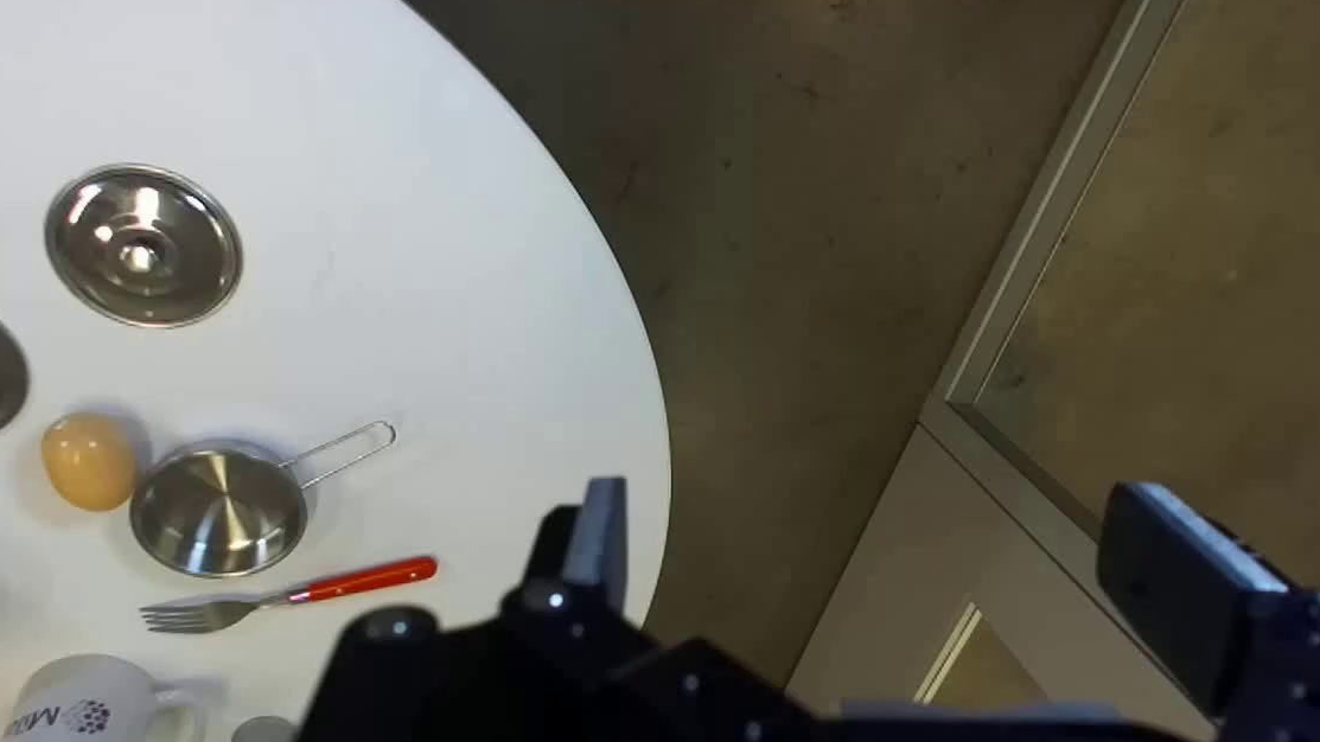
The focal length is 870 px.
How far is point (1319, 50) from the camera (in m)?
1.330
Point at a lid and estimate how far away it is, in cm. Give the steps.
Location: (145, 254)
Opposite edges: (142, 166), (142, 325)
Size in the image = 325 - 166 = 159 px
Real size ≈ 8.7 cm
Distance = focal length * real size / size in the image = 870 * 8.7 / 159 = 47.6 cm
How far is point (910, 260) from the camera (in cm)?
133.9
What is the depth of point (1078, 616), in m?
1.080
